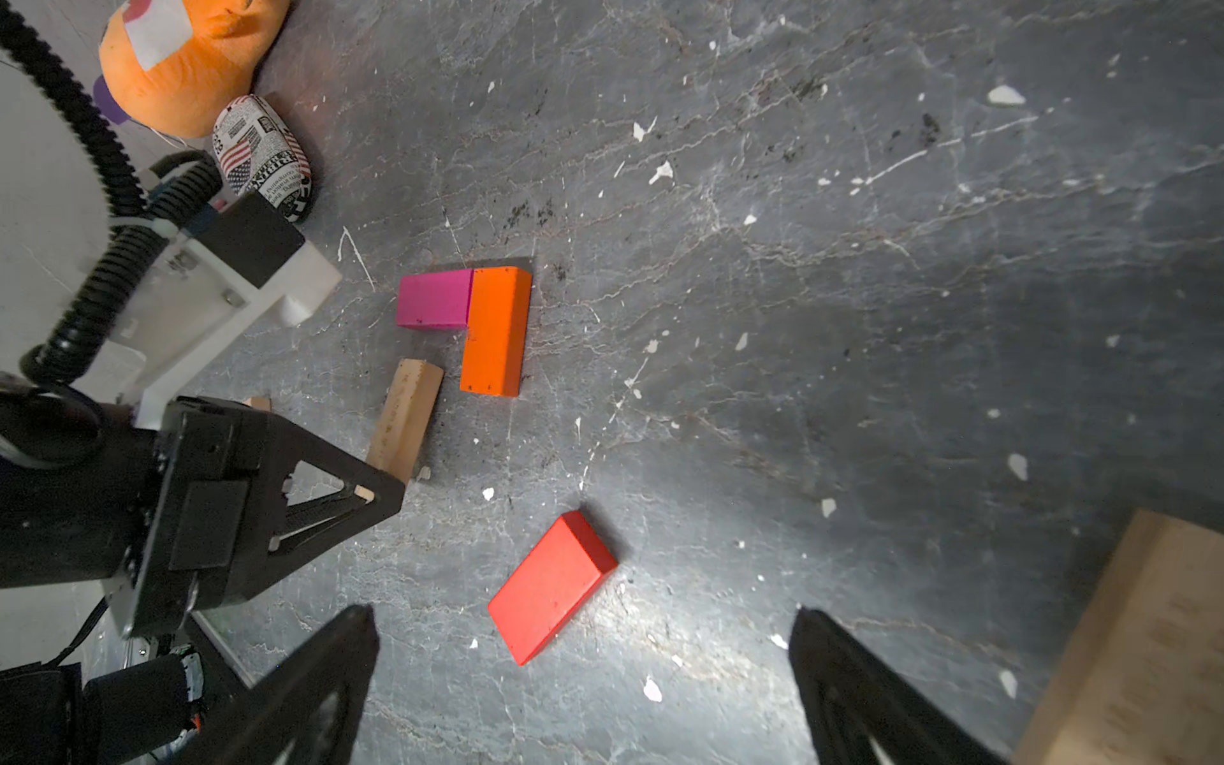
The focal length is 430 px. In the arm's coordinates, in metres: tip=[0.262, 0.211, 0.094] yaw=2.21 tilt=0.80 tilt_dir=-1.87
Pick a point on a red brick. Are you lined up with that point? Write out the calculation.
Red brick: pixel (553, 585)
Spot straight below the gripper: (703, 555)
Error right in the image ≈ -0.061 m
Error up in the image ≈ -0.016 m
Image right, in the arm's axes = (cos(yaw), sin(yaw)) = (cos(2.21), sin(2.21)) = (-0.597, 0.803)
Image up, in the arm's axes = (-sin(yaw), cos(yaw)) = (-0.803, -0.597)
Move = error right × image right + error up × image up = -0.061 × (-0.597, 0.803) + (-0.016) × (-0.803, -0.597) = (0.049, -0.039) m
New position = tip + move = (0.262, 0.211) + (0.049, -0.039) = (0.311, 0.172) m
Distance to move = √(0.049² + (-0.039)²) = 0.063 m
Lined up (within 0.02 m)? 0.063 ≥ 0.02, so no
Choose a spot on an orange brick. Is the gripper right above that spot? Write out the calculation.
Orange brick: pixel (496, 331)
Spot straight below the gripper: (703, 555)
Error right in the image ≈ -0.095 m
Error up in the image ≈ 0.092 m
Image right, in the arm's axes = (cos(yaw), sin(yaw)) = (cos(2.21), sin(2.21)) = (-0.597, 0.803)
Image up, in the arm's axes = (-sin(yaw), cos(yaw)) = (-0.803, -0.597)
Move = error right × image right + error up × image up = -0.095 × (-0.597, 0.803) + 0.092 × (-0.803, -0.597) = (-0.017, -0.131) m
New position = tip + move = (0.262, 0.211) + (-0.017, -0.131) = (0.245, 0.080) m
Distance to move = √((-0.017)² + (-0.131)²) = 0.132 m
Lined up (within 0.02 m)? 0.132 ≥ 0.02, so no
